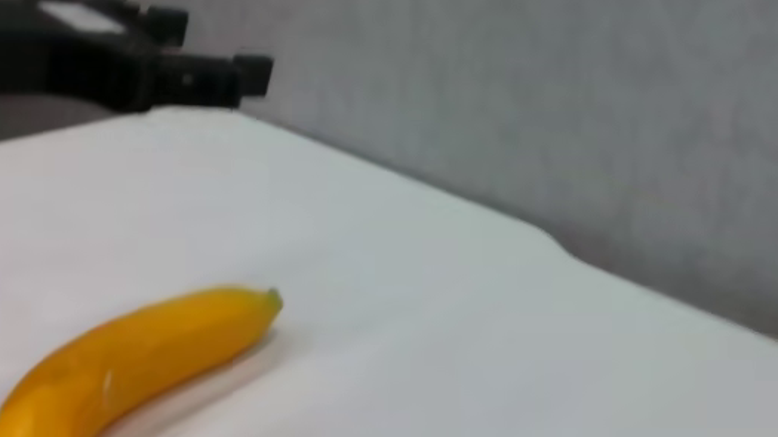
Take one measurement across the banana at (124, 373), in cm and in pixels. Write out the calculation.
Actual span ≈ 4.2 cm
Opposite edges: (92, 328), (144, 402)
Apparent span = √((144 − 92)² + (402 − 328)²) = 90 px
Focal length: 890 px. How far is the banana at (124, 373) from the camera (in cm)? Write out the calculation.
Distance = focal length × actual span / apparent span = 890 × 4.2 / 90 = 41.5 cm
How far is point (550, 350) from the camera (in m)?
0.51
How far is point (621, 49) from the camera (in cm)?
60.0
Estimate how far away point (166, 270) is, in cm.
55.5
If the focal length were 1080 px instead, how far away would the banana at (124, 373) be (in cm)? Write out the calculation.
Distance = focal length × actual span / apparent span = 1080 × 4.2 / 90 = 50.4 cm
